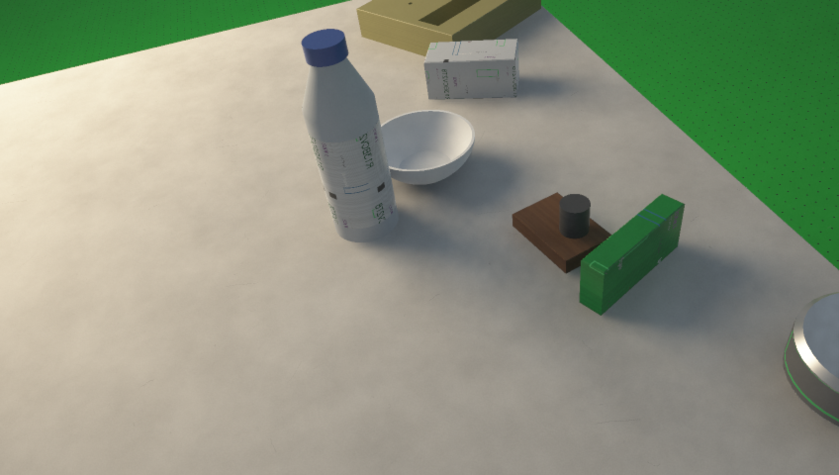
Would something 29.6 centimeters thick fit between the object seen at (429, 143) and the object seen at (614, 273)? no
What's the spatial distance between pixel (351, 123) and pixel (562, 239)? ~17.5 centimeters
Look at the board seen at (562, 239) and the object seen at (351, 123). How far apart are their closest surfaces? ~9.5 centimeters
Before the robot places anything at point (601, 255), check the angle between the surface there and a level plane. ~0°
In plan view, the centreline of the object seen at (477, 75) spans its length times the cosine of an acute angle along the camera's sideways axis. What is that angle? ~10°
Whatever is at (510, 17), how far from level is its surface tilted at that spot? ~90°
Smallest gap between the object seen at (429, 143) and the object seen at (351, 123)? ~0.6 centimeters
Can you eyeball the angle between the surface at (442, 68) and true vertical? ~0°
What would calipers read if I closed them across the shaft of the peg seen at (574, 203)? ~2.2 centimeters
